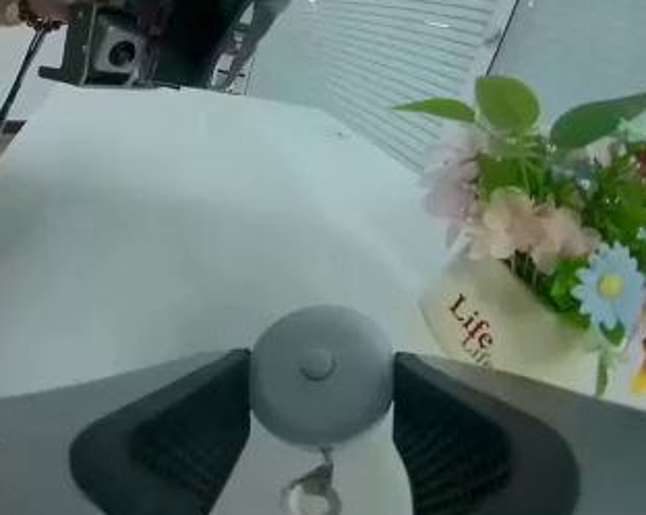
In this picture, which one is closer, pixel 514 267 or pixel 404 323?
pixel 514 267

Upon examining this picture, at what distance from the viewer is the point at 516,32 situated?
1.173 ft

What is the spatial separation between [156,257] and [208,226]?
0.06 meters

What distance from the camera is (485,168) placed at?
16.8cm

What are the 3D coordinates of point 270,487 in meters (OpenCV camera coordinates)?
(-0.023, 0.101, 0.123)

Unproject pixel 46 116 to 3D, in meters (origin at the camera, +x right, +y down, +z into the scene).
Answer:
(-0.359, -0.168, 0.296)

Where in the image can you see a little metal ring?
(313, 501)

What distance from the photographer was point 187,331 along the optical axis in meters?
0.17

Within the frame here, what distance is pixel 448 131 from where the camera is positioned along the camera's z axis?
492 millimetres

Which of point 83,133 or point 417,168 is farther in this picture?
point 417,168

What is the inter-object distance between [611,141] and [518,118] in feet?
0.17

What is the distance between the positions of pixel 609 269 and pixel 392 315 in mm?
149

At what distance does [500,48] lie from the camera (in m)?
0.39

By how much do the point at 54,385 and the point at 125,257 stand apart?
0.10 meters

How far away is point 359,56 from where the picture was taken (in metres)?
0.65

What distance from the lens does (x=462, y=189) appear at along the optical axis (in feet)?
0.59

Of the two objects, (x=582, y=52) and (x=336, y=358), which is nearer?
(x=336, y=358)

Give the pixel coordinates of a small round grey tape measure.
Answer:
[321, 377]

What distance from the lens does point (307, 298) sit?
0.22 m
